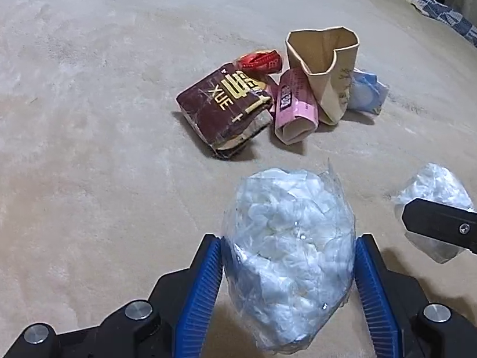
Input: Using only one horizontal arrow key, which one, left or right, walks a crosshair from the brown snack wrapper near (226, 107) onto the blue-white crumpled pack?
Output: right
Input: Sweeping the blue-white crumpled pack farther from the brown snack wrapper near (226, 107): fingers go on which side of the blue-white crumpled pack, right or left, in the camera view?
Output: left
